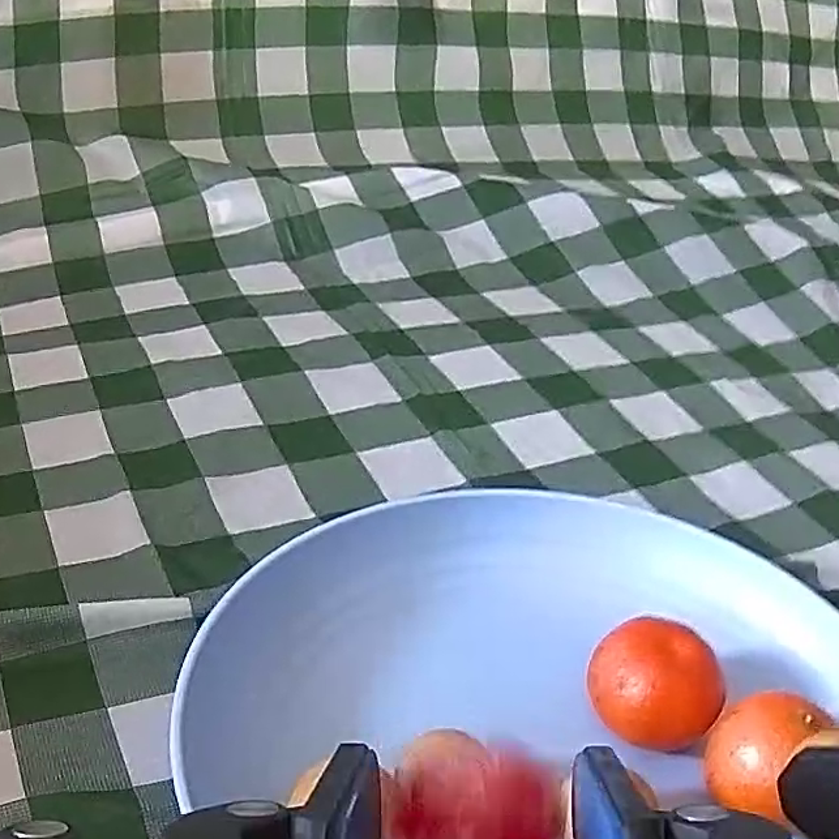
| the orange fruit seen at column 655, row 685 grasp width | 3.6 centimetres |
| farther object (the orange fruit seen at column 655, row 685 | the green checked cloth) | The green checked cloth |
